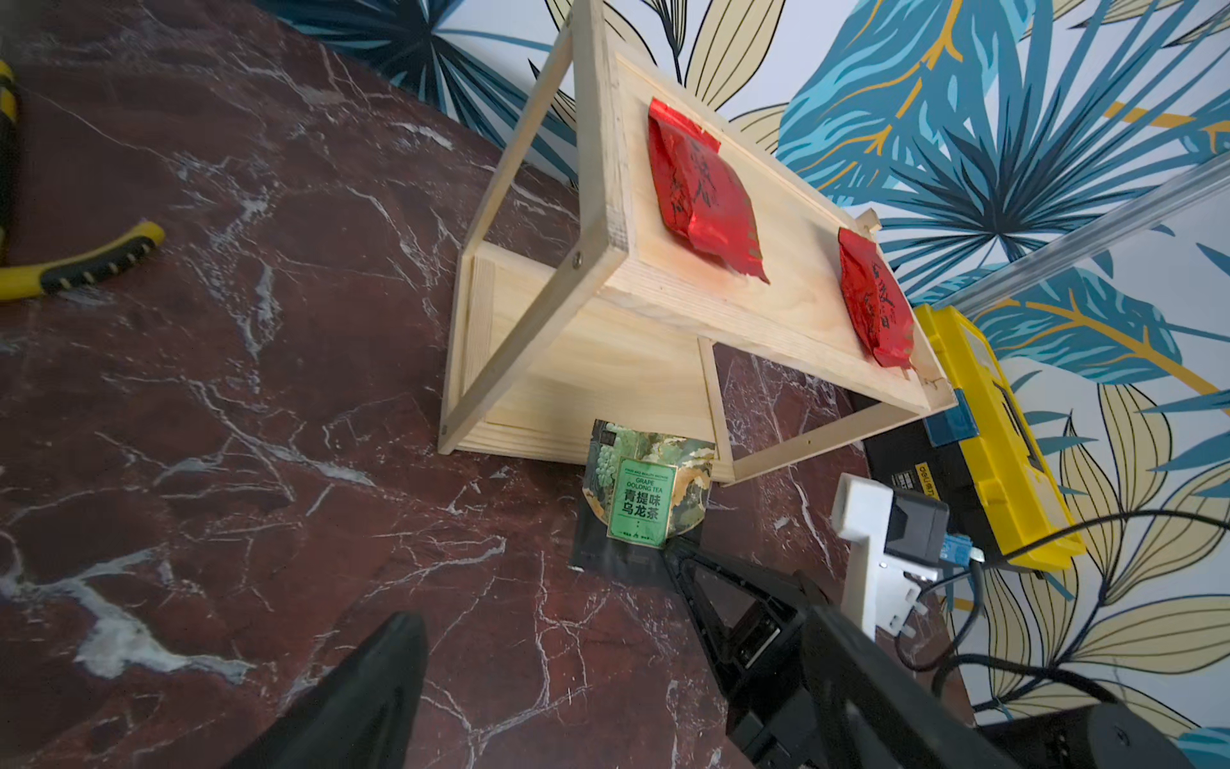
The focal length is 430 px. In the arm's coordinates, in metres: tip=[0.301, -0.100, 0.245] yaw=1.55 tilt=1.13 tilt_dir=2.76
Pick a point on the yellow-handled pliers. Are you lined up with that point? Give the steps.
Yellow-handled pliers: pixel (122, 257)
Spot straight below the gripper: (380, 648)
Error right in the picture ≈ -0.186 m
Error up in the picture ≈ 0.179 m
Picture right, in the arm's axes = (cos(yaw), sin(yaw)) = (cos(1.55), sin(1.55)) = (0.021, 1.000)
Picture up, in the arm's axes = (-sin(yaw), cos(yaw)) = (-1.000, 0.021)
Move = error right * picture right + error up * picture up = -0.186 * (0.021, 1.000) + 0.179 * (-1.000, 0.021) = (-0.183, -0.182) m
New position = tip + move = (0.301, -0.100) + (-0.183, -0.182) = (0.118, -0.282) m
Length of the move = sqrt((-0.183)^2 + (-0.182)^2) = 0.258 m
Lined up (within 0.02 m)? 0.258 >= 0.02, so no
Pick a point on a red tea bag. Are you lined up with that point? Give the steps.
Red tea bag: pixel (702, 196)
Spot straight below the gripper: (380, 648)
Error right in the picture ≈ 0.050 m
Error up in the picture ≈ 0.172 m
Picture right, in the arm's axes = (cos(yaw), sin(yaw)) = (cos(1.55), sin(1.55)) = (0.021, 1.000)
Picture up, in the arm's axes = (-sin(yaw), cos(yaw)) = (-1.000, 0.021)
Move = error right * picture right + error up * picture up = 0.050 * (0.021, 1.000) + 0.172 * (-1.000, 0.021) = (-0.171, 0.054) m
New position = tip + move = (0.301, -0.100) + (-0.171, 0.054) = (0.130, -0.046) m
Length of the move = sqrt((-0.171)^2 + 0.054^2) = 0.179 m
Lined up (within 0.02 m)? 0.179 >= 0.02, so no
